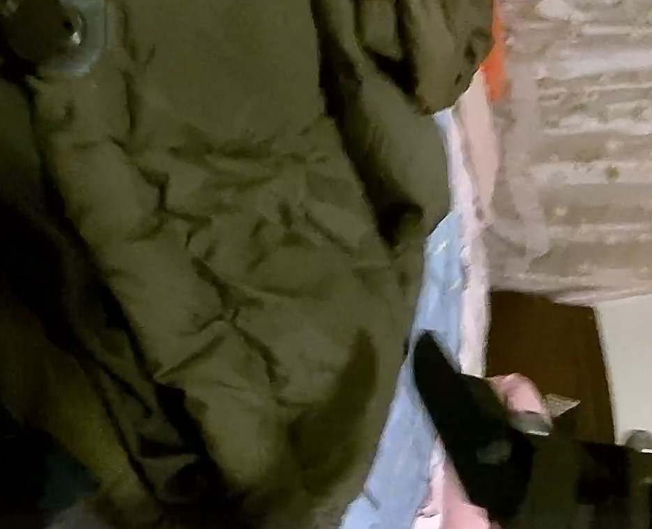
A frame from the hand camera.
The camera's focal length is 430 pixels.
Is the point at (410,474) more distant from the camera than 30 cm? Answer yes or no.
yes
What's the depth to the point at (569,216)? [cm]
160.7 cm
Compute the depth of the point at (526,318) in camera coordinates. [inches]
69.4 in
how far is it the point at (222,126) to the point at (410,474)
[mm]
521 mm
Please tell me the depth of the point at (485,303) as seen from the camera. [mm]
1623 mm
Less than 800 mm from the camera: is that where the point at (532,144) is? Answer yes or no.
no
